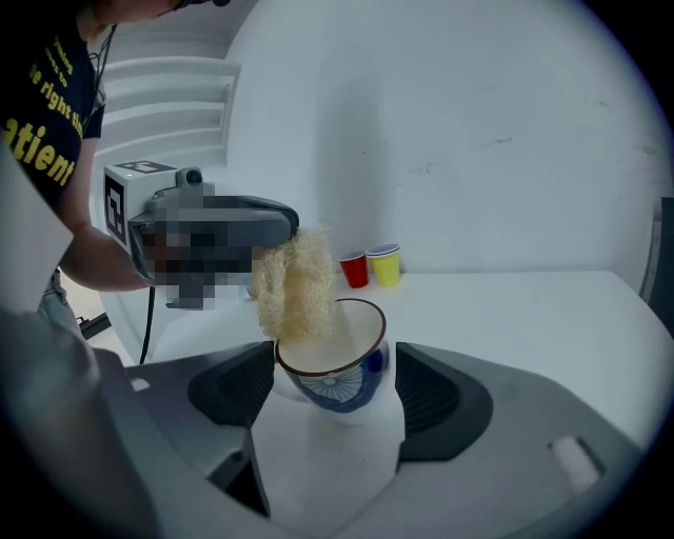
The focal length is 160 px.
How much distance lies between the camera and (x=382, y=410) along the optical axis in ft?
0.389

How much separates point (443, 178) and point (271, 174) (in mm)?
637

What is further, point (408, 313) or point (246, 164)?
point (246, 164)

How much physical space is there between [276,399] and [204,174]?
4.354 feet

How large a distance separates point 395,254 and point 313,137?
16.53 inches

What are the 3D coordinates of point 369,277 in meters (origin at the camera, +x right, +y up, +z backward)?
(0.084, -0.026, -0.409)

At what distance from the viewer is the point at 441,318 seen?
0.199 m

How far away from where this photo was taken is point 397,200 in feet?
1.097

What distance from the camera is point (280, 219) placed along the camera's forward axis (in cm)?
11.0

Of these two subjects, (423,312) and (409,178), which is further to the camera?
(409,178)

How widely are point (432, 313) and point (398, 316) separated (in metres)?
0.053

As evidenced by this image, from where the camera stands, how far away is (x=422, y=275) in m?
0.339

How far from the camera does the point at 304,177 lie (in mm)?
482

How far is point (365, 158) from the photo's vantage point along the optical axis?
0.337 meters

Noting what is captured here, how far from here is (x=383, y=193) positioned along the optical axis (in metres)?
0.348

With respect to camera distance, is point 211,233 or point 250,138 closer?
point 211,233

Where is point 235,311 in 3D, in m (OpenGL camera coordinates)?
(-0.313, -0.135, -0.431)
